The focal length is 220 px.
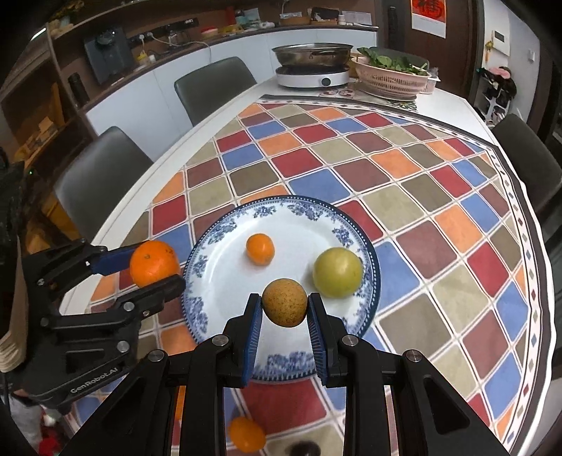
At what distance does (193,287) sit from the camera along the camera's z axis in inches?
8.95

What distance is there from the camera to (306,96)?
0.520 metres

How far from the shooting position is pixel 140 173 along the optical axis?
2.168ft

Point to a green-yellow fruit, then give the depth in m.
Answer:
(338, 272), 0.183 m

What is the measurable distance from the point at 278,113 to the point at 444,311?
520mm

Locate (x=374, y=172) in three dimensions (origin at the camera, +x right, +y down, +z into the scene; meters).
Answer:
(0.141, -0.108, 0.305)

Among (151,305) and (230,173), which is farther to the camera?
(230,173)

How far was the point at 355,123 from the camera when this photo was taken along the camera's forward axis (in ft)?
1.304

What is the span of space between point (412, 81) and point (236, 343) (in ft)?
2.139

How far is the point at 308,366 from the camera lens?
0.546 feet

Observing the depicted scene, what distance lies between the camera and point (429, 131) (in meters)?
0.368

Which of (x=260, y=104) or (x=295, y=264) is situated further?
(x=260, y=104)

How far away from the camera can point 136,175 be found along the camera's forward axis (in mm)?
649

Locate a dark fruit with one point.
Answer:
(304, 450)

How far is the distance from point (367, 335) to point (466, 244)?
18.8 centimetres

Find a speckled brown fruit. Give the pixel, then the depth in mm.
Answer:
(285, 307), 103 mm

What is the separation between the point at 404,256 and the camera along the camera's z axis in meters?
0.223

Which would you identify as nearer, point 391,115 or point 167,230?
point 167,230

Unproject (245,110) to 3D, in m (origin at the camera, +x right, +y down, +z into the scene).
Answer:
(-0.106, -0.359, 0.509)

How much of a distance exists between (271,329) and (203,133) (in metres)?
0.483
